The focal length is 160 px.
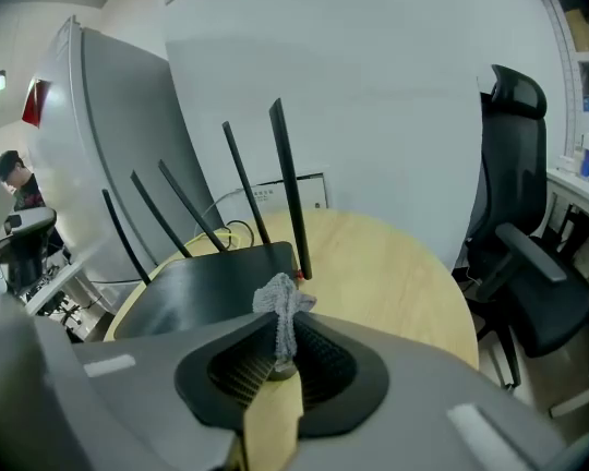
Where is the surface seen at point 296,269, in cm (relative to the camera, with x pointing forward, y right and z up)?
(20.3, 0.2, -4.3)

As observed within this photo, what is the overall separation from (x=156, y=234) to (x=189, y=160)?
15.60 inches

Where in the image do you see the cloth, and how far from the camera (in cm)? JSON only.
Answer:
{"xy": [283, 300], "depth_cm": 10.7}

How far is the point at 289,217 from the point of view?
1.416 ft

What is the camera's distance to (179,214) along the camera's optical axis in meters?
0.54

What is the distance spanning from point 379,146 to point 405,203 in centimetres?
17.9

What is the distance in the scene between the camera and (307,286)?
8.56 inches

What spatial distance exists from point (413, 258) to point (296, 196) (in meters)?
0.19

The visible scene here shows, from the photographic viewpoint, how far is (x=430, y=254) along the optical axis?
20.5 cm

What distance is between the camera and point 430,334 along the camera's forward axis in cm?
12.0

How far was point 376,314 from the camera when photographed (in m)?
0.16

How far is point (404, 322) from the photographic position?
141 mm

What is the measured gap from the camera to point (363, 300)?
178 mm

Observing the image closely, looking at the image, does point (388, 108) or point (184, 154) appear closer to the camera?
point (388, 108)

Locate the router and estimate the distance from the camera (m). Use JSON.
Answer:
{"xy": [209, 287], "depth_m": 0.188}

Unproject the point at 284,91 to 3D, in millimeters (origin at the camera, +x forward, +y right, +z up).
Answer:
(333, -24, 362)

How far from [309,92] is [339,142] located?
0.15 meters

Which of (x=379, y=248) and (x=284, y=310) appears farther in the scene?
(x=379, y=248)

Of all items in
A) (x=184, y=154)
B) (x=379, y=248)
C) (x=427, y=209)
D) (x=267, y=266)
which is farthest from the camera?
(x=184, y=154)
